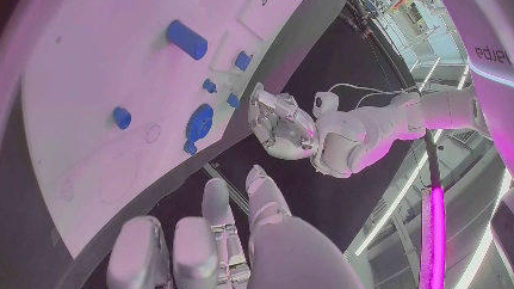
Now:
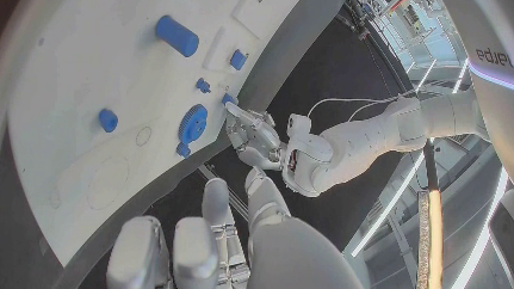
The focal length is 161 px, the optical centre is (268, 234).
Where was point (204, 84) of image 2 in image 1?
[210, 84]
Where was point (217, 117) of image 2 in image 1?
[223, 116]
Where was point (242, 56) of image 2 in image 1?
[247, 57]
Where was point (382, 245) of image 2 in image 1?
[386, 244]
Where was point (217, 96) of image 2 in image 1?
[223, 96]
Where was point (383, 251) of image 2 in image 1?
[387, 250]
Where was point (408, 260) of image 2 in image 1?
[412, 260]
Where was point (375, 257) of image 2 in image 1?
[378, 256]
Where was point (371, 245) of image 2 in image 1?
[375, 244]
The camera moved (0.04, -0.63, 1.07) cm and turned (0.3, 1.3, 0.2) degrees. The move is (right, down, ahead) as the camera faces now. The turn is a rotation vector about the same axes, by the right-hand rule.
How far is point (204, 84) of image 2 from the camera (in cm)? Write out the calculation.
In image 1: (210, 84)
Lens distortion: too large to triangulate
Depth ≈ 19.0 cm
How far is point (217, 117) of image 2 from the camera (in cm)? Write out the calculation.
In image 1: (223, 116)
Lens distortion: too large to triangulate
Depth ≈ 33.7 cm
